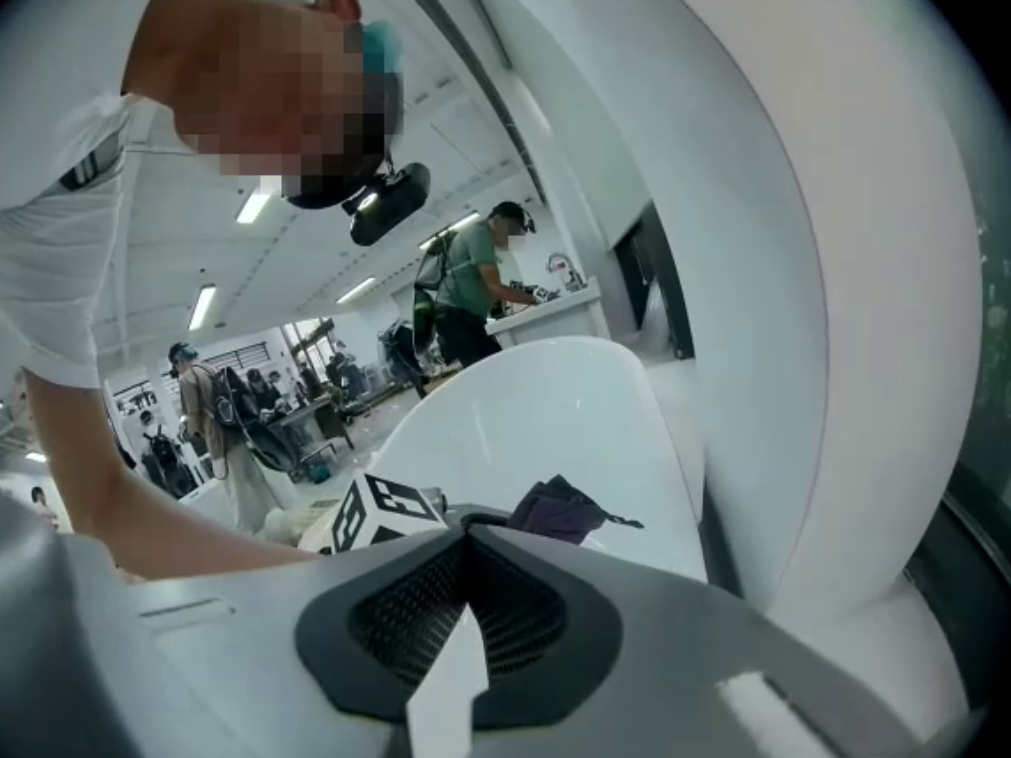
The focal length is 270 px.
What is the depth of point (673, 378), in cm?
79.7
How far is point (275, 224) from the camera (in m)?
2.32
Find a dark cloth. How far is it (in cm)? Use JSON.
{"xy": [463, 337], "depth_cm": 158.6}
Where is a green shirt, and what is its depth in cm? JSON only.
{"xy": [470, 252], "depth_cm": 140.5}
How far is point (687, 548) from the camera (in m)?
0.19
